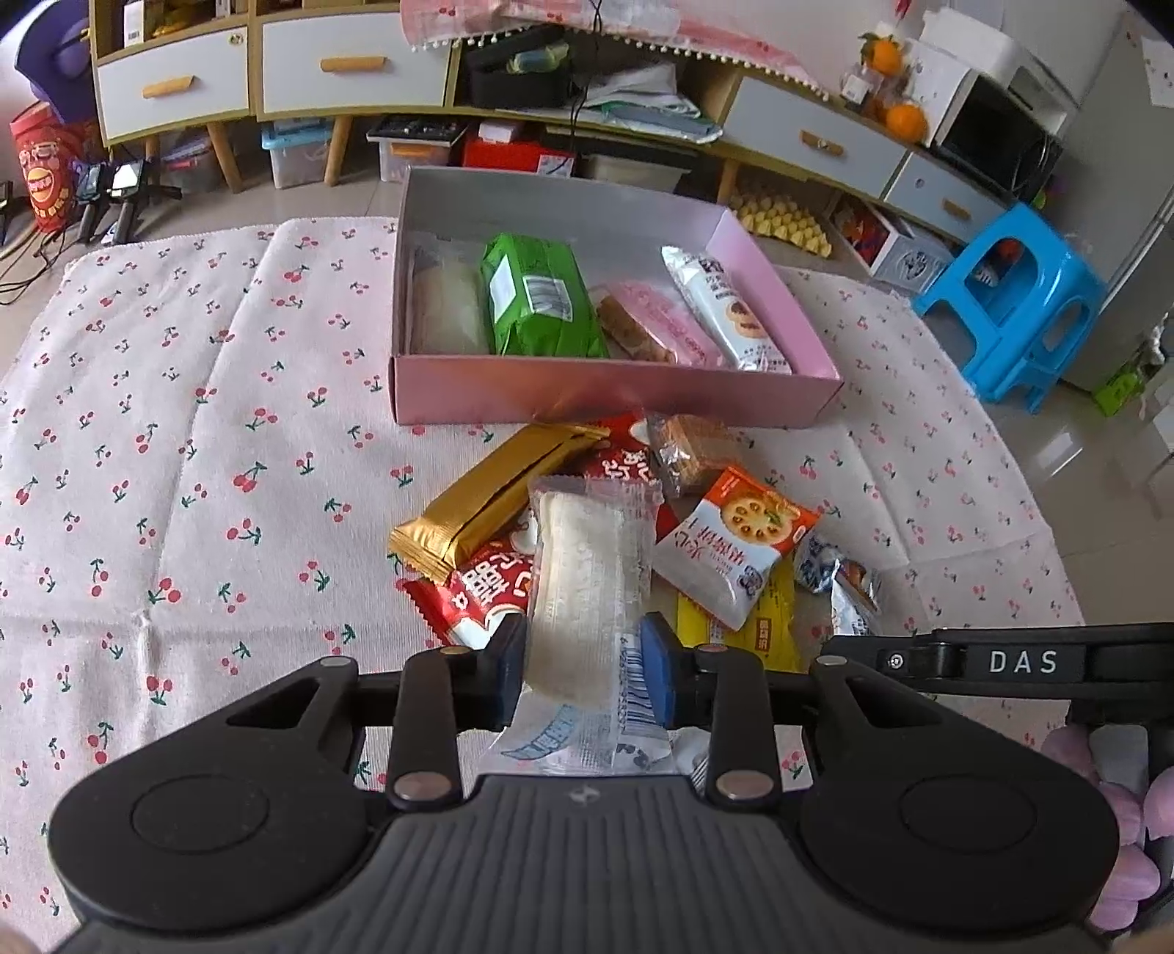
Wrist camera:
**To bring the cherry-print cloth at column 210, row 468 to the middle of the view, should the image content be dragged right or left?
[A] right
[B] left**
[A] right

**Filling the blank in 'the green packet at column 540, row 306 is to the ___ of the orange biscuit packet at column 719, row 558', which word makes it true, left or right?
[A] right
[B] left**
[B] left

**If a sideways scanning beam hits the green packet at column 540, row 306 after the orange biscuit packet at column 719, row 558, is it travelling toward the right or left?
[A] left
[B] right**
[A] left

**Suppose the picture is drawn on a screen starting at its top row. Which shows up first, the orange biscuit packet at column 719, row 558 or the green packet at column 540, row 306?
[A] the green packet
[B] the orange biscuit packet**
[A] the green packet

